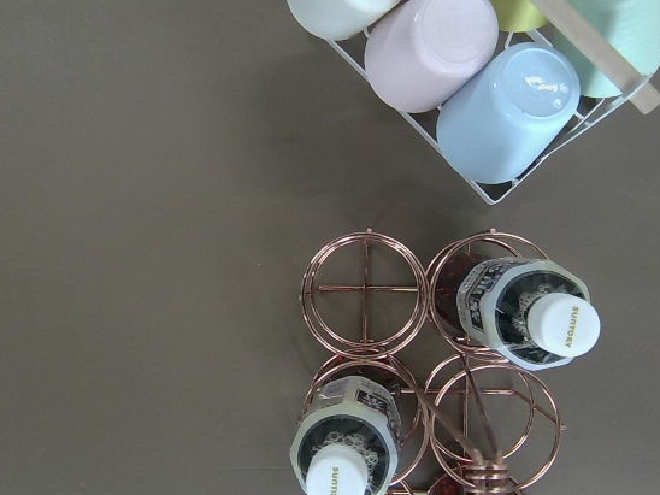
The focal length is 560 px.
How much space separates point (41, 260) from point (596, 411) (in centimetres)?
51.2

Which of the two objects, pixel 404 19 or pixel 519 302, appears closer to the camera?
pixel 519 302

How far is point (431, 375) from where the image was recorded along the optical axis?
0.479m

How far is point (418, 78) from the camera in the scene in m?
0.363

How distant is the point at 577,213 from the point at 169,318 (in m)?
0.372

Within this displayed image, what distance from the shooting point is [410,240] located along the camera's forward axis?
0.494m

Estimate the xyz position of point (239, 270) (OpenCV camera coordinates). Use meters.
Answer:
(-0.081, 0.021, 0.503)

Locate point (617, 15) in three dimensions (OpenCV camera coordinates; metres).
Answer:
(0.172, -0.139, 0.335)

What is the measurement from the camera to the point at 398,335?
44.4cm

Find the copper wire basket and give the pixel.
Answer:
(367, 292)

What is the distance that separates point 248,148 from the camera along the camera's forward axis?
1.661ft

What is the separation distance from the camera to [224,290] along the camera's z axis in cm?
50.3

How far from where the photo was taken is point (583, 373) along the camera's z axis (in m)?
0.480

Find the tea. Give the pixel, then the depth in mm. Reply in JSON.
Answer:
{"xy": [343, 442], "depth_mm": 311}

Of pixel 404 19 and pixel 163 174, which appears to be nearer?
pixel 404 19

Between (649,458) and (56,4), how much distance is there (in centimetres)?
66.7

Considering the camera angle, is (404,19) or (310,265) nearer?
(404,19)

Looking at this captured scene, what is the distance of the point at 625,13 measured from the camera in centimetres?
33.5

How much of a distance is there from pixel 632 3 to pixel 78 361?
510 millimetres
